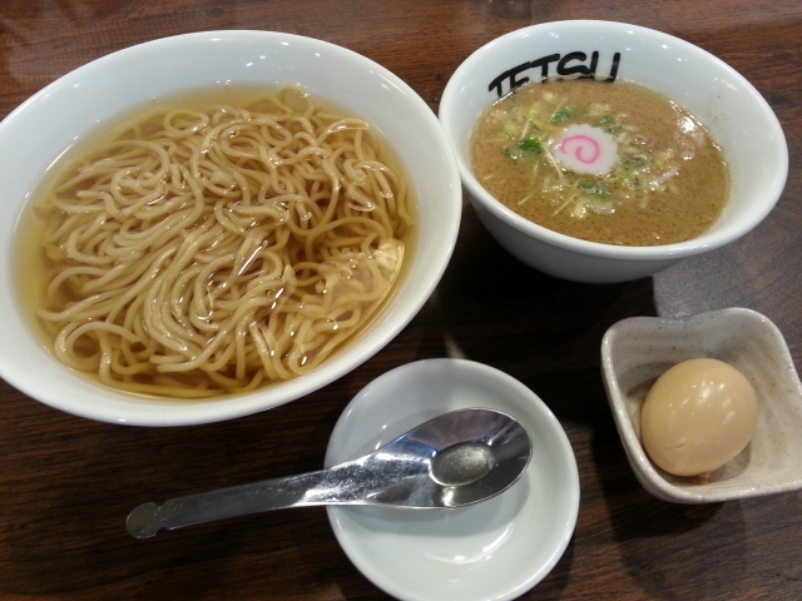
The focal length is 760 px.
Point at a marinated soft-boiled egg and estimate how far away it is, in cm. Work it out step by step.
Location: (698, 417)
Edges: (653, 461), (741, 373)
Apparent size = sqrt((741 - 653)**2 + (461 - 373)**2) = 124 px
Physical size ~ 5.0 cm
Distance = focal length * physical size / apparent size = 760 * 5.0 / 124 = 30.6 cm
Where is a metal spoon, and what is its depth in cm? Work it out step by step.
Location: (374, 477)
Edges: (125, 522), (528, 443)
Apparent size = sqrt((528 - 125)**2 + (522 - 443)**2) = 411 px
Physical size ~ 16.8 cm
Distance = focal length * physical size / apparent size = 760 * 16.8 / 411 = 31.1 cm
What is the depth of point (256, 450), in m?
0.326
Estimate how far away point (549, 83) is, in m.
0.407
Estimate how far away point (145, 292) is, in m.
0.329
